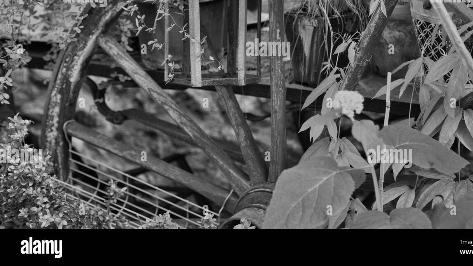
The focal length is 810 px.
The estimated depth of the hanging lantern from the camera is 5 feet.
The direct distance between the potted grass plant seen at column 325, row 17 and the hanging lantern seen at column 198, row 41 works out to 1 foot.
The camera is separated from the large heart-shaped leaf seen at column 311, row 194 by 4 feet.
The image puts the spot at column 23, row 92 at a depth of 8 feet.
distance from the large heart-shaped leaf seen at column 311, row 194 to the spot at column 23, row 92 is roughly 5 feet
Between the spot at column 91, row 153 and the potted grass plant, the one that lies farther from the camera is the spot at column 91, row 153.
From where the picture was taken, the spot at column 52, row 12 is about 7 feet away.
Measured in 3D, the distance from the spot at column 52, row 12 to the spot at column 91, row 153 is 2 feet.
